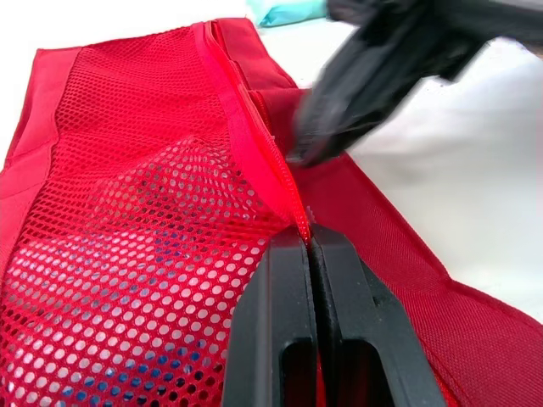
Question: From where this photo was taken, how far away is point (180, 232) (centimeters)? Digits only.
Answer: 11.8

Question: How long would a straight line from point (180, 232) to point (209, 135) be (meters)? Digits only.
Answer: 0.057

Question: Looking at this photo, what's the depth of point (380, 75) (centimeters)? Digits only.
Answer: 12.1

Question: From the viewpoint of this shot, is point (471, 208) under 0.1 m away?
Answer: no

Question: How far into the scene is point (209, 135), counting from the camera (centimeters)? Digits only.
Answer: 15.6

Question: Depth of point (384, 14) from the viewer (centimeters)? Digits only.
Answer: 12.2

